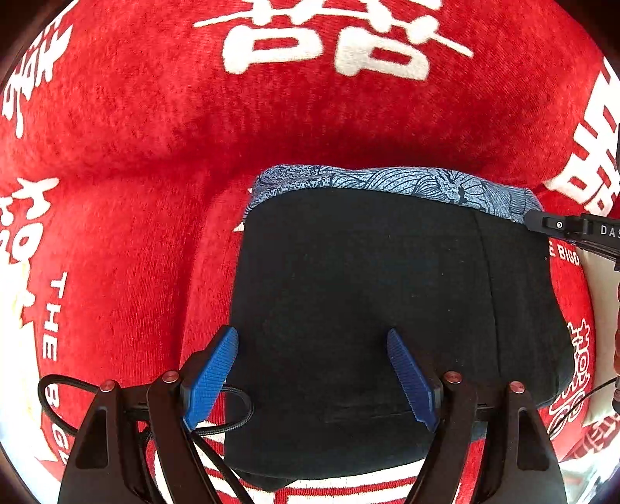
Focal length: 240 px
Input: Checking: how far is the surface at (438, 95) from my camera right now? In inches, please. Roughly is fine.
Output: 5
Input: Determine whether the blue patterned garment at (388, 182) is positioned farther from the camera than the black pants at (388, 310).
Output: Yes
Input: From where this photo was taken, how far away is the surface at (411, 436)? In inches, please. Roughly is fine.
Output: 4
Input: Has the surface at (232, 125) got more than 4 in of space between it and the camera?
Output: Yes
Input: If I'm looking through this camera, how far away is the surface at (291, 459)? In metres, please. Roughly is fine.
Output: 0.09
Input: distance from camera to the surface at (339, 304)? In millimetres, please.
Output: 124
